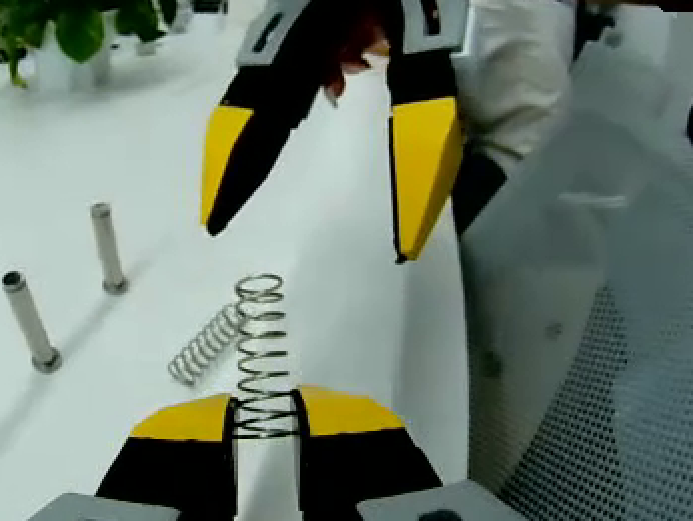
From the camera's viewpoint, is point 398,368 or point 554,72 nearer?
point 398,368

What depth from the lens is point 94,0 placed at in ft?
1.411

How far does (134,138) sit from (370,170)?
264mm

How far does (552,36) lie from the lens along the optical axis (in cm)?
80.5

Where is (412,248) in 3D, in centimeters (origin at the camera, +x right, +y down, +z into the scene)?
(2.0, -0.3, 12.7)

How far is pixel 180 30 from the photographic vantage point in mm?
1065

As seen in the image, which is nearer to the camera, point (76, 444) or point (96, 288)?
point (76, 444)

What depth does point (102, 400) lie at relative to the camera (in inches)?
6.94

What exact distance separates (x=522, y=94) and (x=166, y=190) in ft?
2.626

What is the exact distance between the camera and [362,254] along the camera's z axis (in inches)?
12.30

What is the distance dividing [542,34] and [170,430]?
0.999 metres

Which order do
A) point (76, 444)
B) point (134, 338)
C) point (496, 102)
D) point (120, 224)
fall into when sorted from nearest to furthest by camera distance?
point (76, 444), point (134, 338), point (120, 224), point (496, 102)

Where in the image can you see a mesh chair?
[636, 370]

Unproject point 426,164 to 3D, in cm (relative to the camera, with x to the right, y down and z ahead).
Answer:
(2.5, -2.9, 12.7)

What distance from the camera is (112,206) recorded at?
1.009 ft

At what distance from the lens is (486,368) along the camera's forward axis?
257mm

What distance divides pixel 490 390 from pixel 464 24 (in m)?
0.200

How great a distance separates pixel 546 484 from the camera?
0.577 feet
